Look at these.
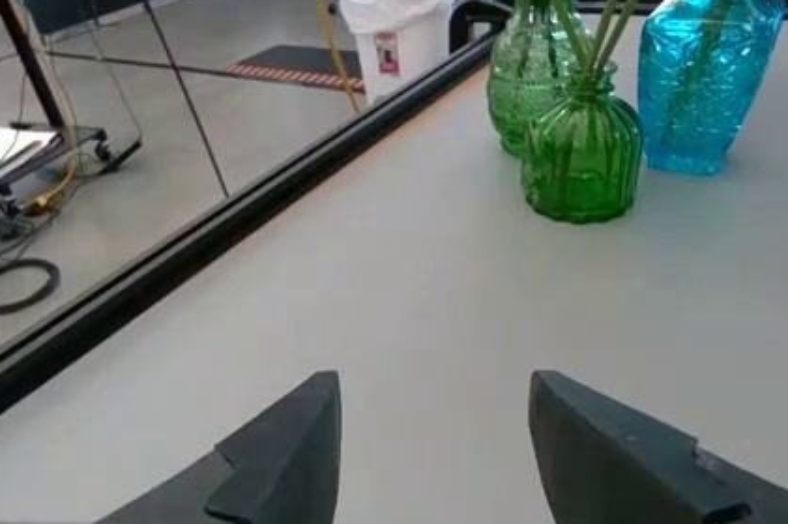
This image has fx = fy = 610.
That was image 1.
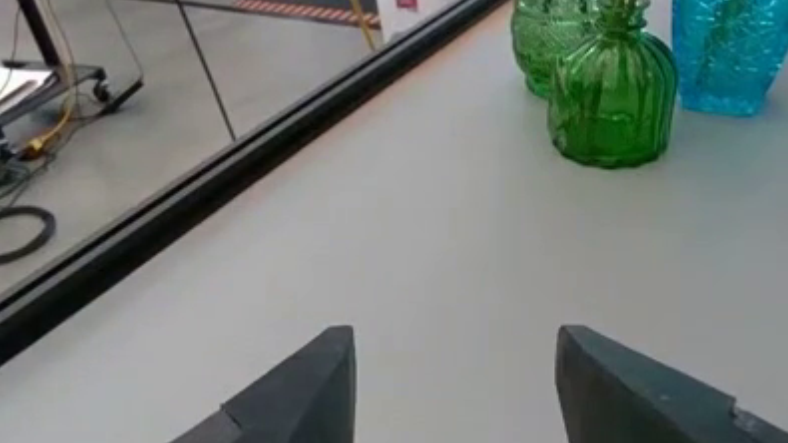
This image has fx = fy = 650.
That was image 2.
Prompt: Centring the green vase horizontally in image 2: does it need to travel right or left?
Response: left

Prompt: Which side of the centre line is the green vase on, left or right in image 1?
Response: right

